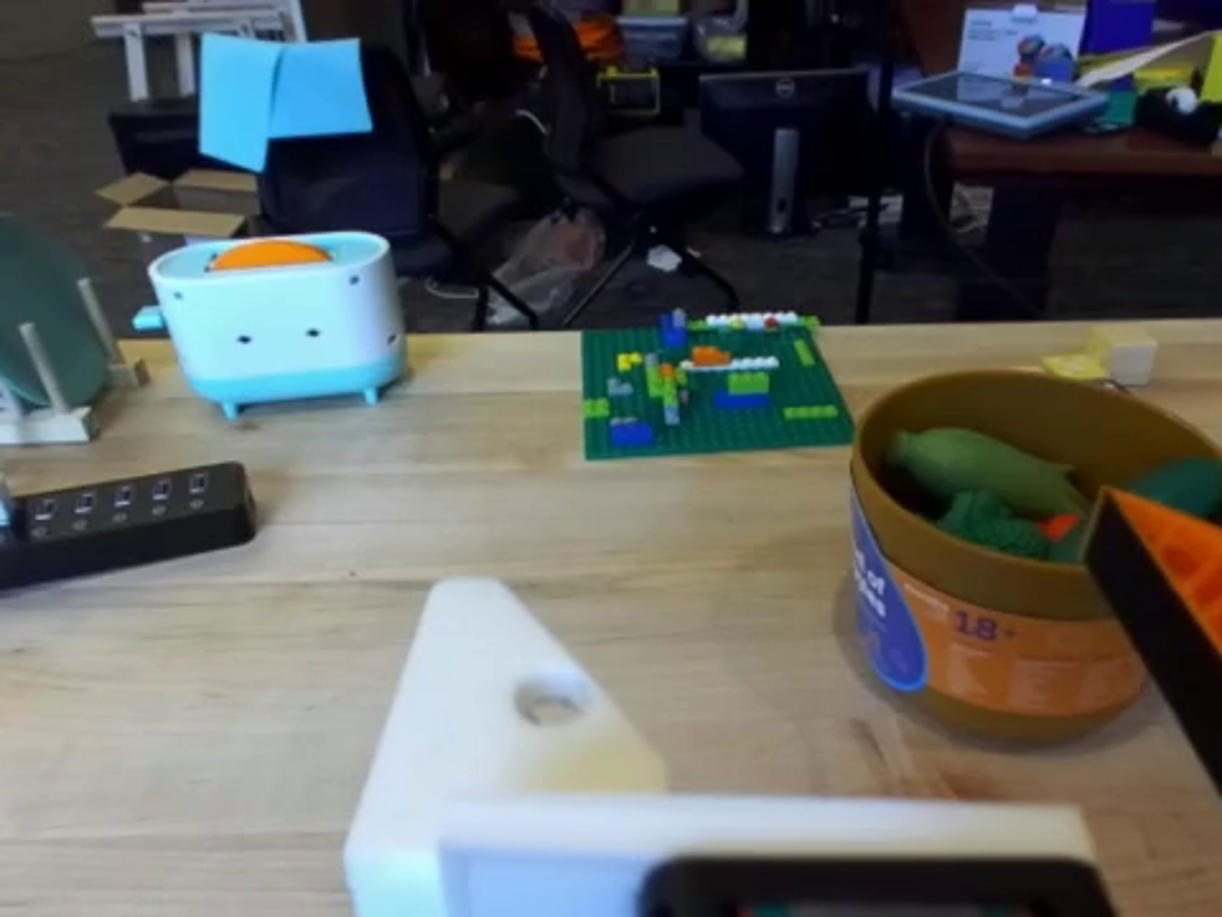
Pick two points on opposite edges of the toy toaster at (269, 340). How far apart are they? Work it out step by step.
Actual size ≈ 9.9 cm
Edge pixels: (260, 239), (275, 399)
Size in the image = √((275 - 260)² + (399 - 239)²) = 161 px
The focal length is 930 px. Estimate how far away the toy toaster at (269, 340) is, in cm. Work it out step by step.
Depth = focal length · actual size / size in the image = 930 · 9.9 / 161 = 57.2 cm
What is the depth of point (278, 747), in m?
0.38
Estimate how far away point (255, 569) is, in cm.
47.2
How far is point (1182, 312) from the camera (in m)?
2.66
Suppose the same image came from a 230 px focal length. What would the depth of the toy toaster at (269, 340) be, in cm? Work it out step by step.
Depth = focal length · actual size / size in the image = 230 · 9.9 / 161 = 14.1 cm
